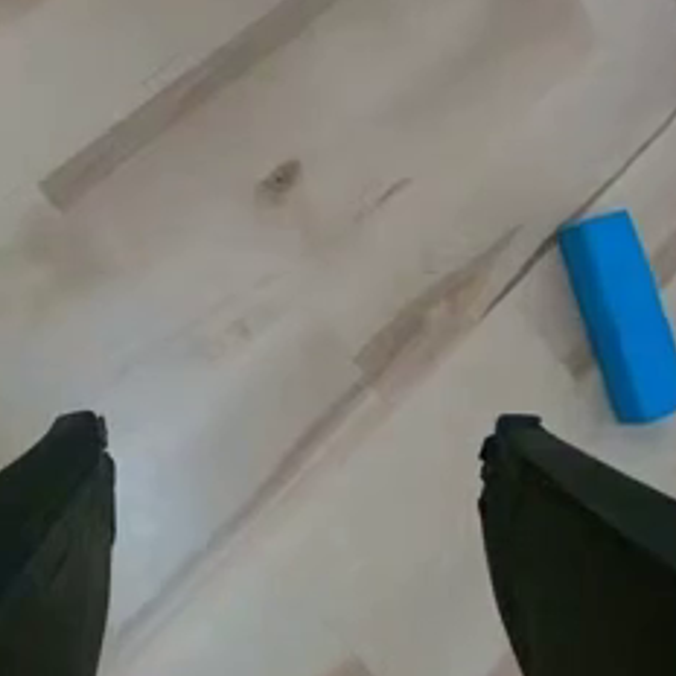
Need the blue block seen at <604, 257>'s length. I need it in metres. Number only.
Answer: 0.075
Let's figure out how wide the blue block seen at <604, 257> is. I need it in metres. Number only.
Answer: 0.027
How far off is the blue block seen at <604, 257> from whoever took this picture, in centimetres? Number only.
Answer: 33.9
